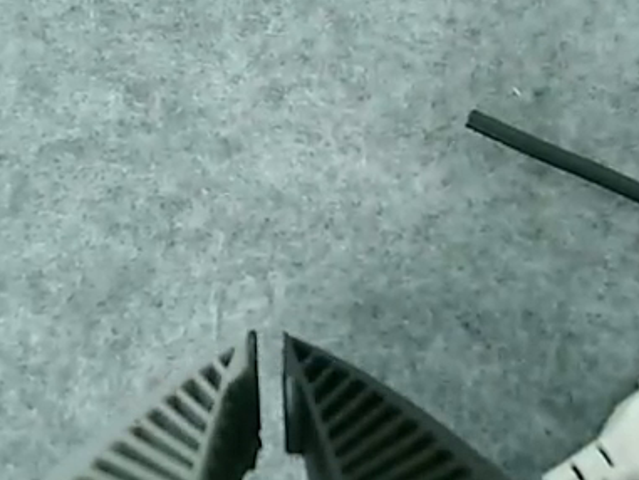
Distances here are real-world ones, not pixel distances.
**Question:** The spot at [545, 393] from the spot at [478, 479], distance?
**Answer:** 9.9 centimeters.

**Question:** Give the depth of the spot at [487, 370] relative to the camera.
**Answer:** 18.1 centimeters.

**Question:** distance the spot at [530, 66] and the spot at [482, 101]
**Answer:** 1.8 centimeters.

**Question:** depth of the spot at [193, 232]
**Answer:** 18.9 centimeters.

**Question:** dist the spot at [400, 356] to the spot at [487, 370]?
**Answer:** 2.1 centimeters.

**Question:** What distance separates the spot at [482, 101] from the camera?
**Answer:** 20.0 centimeters.

